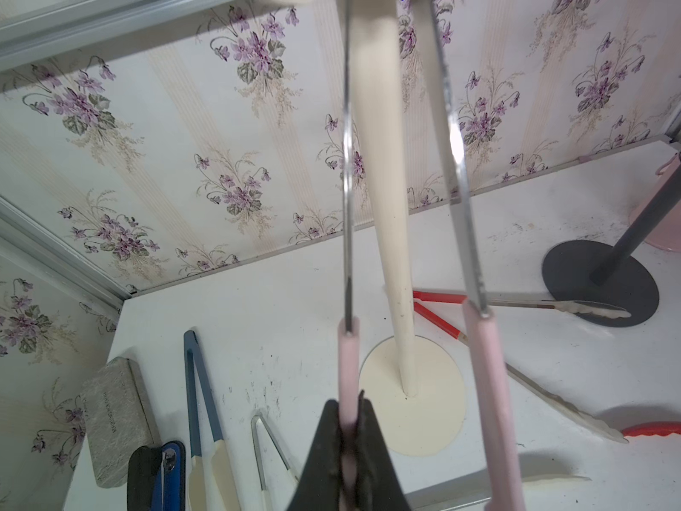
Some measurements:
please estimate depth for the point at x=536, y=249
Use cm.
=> 46.2 cm
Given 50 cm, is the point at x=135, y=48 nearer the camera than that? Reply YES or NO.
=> YES
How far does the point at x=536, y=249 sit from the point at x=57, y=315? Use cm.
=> 79.5 cm
